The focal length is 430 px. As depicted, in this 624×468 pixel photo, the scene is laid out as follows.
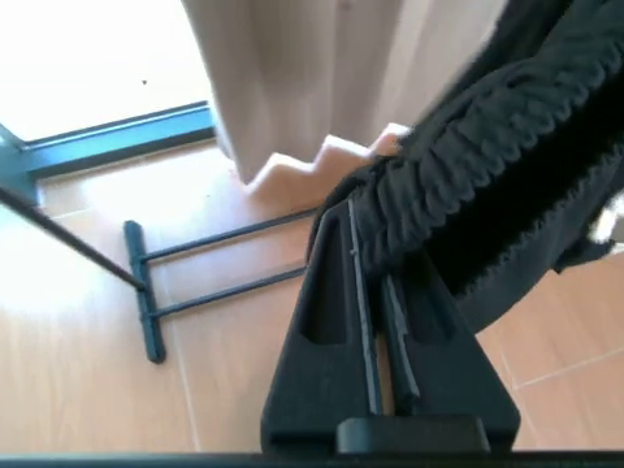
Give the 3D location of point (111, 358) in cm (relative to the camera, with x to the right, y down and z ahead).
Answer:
(-53.1, 33.0, 114.6)

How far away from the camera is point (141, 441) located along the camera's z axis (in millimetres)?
1078

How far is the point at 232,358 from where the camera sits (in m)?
1.16

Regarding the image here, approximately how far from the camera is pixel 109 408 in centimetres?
110.3

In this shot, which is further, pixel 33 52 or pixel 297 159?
pixel 297 159

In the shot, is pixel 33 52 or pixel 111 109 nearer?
pixel 33 52

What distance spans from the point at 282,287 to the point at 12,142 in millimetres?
879

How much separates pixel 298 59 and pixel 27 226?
95.6cm

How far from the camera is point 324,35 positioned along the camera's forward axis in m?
0.88

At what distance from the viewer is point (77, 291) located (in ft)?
3.96

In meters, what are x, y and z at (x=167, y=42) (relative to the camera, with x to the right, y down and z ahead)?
(-0.367, -0.488, 1.094)

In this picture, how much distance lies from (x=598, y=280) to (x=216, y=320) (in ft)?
3.76

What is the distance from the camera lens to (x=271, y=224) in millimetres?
1273

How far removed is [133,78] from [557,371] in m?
1.43

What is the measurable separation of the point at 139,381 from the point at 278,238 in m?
0.53

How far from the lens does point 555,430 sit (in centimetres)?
109.3

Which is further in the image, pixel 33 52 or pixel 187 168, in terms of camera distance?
pixel 187 168

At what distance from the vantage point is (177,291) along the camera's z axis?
121.6 cm

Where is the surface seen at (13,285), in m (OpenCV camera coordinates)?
(-0.826, 0.143, 1.210)

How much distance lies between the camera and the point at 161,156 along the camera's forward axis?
133.9 centimetres

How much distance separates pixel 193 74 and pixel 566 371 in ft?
4.42
